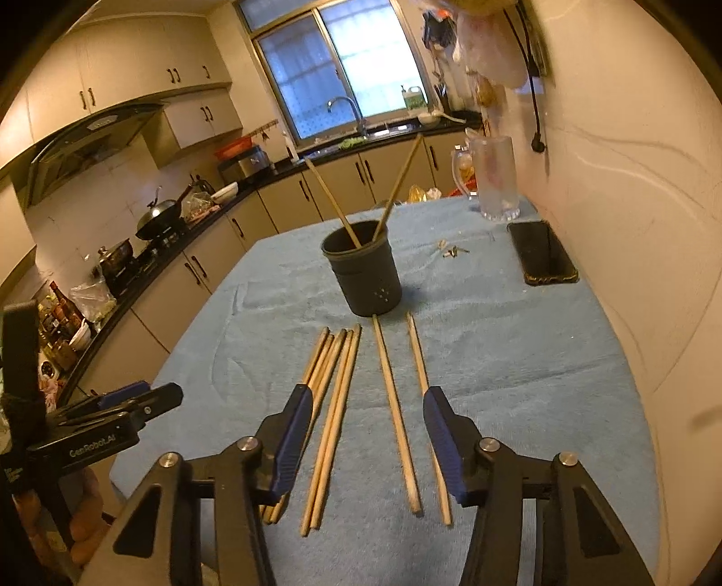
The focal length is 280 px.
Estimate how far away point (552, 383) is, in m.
0.207
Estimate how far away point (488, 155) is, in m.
0.363
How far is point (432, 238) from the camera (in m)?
0.447
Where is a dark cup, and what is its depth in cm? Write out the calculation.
Pixel: (367, 275)
Opposite edges: (337, 279), (393, 260)
Apparent span = sqrt((393 - 337)^2 + (279 - 260)^2) = 59 px
True span: about 6.9 cm
Depth = focal length * true span / apparent span = 280 * 6.9 / 59 = 32.7 cm
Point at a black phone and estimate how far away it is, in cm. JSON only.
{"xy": [545, 261], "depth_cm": 31.1}
